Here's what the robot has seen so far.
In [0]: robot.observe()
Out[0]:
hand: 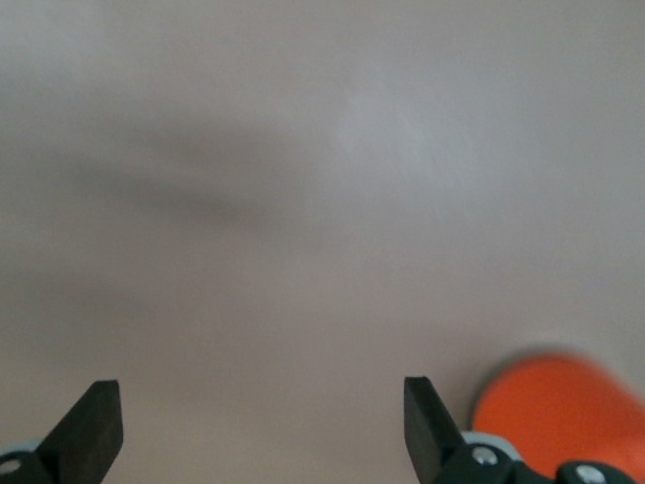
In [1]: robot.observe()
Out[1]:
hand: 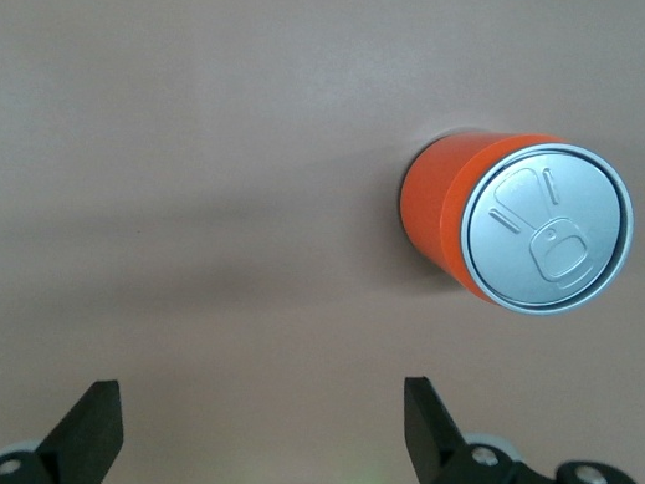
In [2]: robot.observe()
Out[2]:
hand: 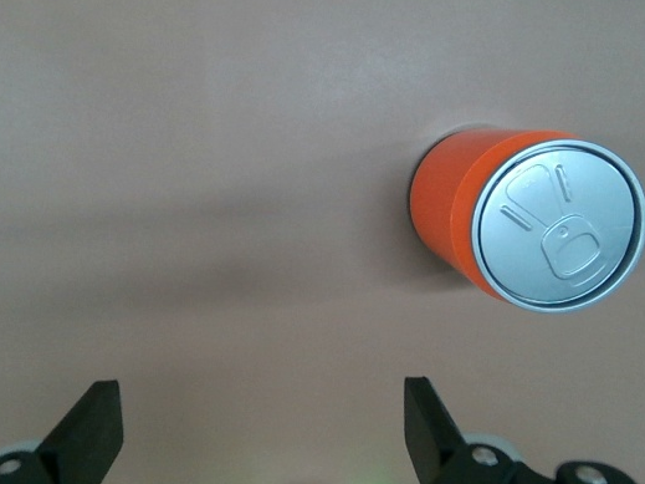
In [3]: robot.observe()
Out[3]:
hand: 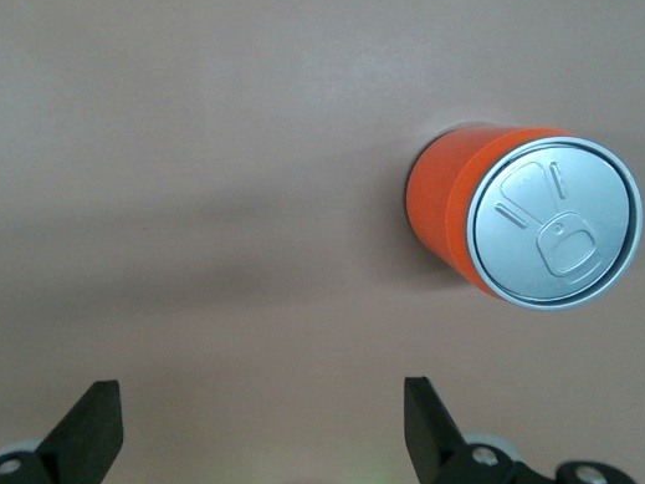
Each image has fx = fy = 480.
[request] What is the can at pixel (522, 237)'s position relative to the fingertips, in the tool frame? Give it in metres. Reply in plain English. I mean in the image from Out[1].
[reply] 0.228 m right, 0.001 m up and 0.288 m forward, gripper frame.
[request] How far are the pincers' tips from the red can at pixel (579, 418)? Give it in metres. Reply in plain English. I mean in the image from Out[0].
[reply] Close to 0.398 m.
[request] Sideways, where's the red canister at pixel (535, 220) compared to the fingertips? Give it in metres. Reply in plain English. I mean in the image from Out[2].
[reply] It's 0.236 m right.
